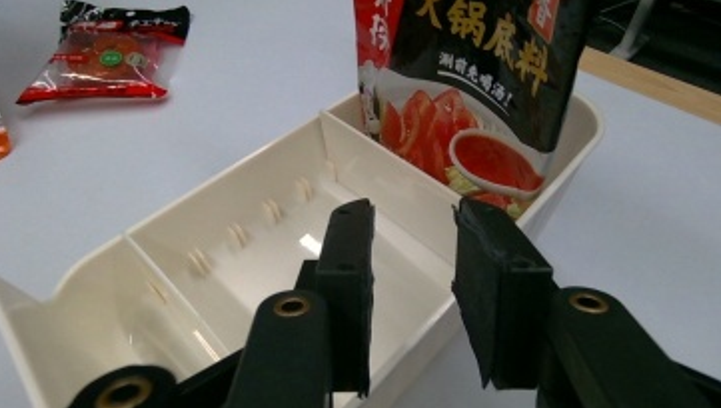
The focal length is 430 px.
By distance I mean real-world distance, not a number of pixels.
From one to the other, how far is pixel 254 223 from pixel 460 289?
0.187 metres

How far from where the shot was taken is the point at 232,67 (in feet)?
1.280

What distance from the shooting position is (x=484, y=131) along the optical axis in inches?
7.28

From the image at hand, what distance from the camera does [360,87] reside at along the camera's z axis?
0.262 metres

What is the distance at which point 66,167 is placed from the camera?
1.034 feet

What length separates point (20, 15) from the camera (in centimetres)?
45.6

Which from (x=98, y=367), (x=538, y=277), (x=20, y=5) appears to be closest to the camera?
(x=538, y=277)

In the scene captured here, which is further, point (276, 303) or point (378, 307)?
point (378, 307)

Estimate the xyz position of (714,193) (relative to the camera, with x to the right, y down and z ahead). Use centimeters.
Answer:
(23.7, -0.7, 27.8)

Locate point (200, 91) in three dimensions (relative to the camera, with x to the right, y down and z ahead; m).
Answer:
(-0.134, -0.095, 0.368)

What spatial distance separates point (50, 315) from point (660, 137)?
0.388m

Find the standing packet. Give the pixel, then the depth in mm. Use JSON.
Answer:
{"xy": [470, 63], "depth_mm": 178}

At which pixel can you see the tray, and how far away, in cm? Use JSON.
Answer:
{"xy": [256, 265], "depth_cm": 25.2}

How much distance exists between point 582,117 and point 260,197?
177mm

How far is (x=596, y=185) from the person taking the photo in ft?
0.938

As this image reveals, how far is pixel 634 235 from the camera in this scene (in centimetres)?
26.0

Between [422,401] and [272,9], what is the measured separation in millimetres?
408

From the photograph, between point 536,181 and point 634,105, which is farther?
point 634,105

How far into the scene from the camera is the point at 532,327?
74 mm
